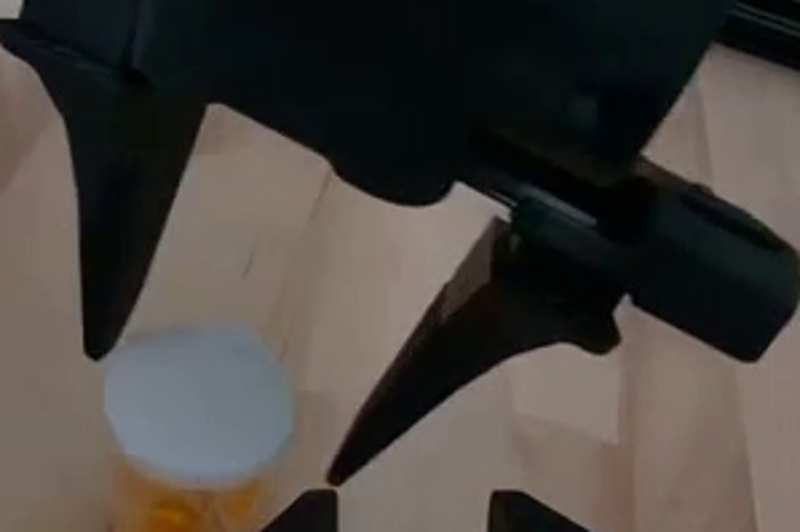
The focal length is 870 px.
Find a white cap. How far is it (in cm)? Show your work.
Location: (193, 378)
Edges: (105, 407), (292, 407)
Size in the image = 292 − 105 = 187 px
Actual size ≈ 4.3 cm
Distance from the camera = focal length × actual size ÷ size in the image = 870 × 4.3 ÷ 187 = 20.0 cm
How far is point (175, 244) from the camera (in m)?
0.324
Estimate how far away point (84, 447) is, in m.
0.260
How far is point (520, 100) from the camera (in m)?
0.110
